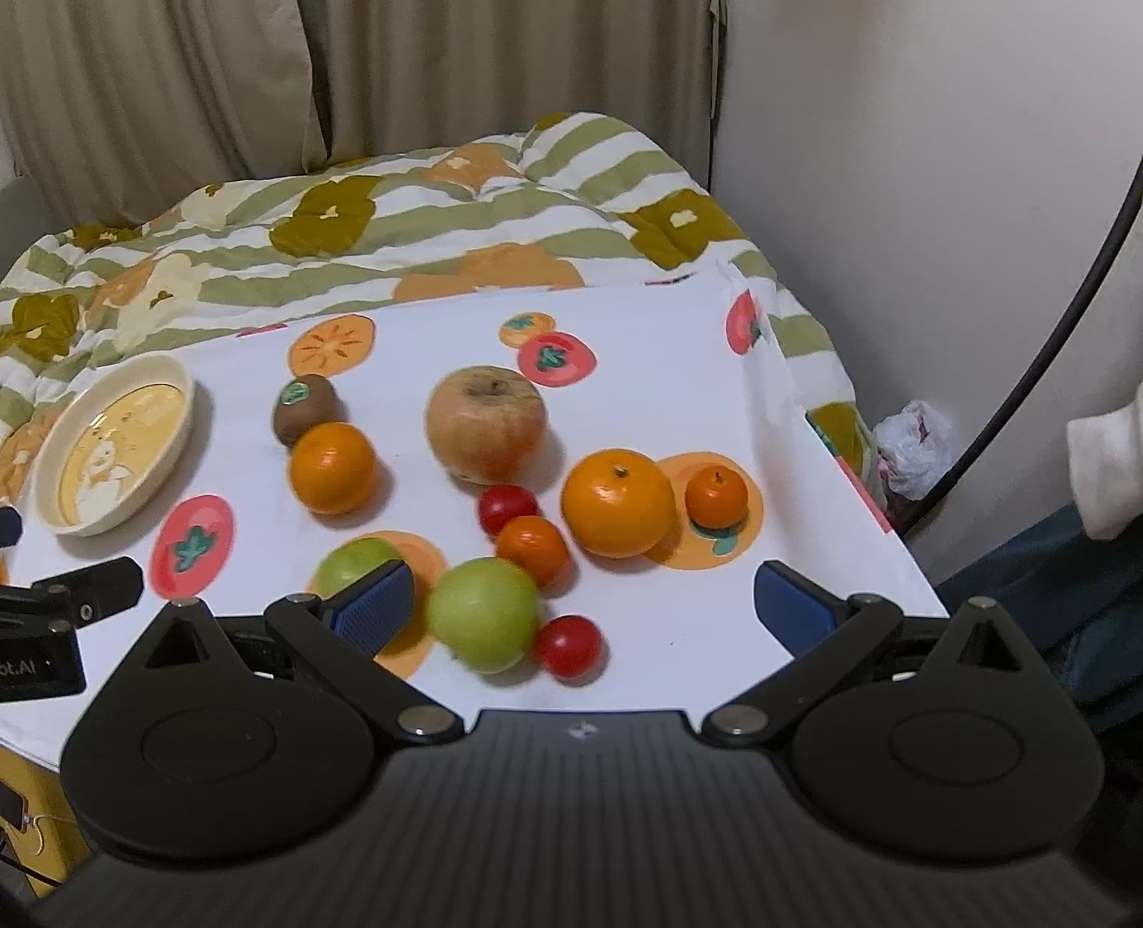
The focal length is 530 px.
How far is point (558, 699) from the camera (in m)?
0.243
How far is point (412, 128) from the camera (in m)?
1.202
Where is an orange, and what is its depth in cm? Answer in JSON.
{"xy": [616, 500], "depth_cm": 27.1}
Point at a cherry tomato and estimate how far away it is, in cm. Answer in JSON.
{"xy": [569, 646], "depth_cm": 23.9}
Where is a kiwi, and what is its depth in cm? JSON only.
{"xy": [307, 400], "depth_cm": 32.9}
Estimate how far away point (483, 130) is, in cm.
126.2
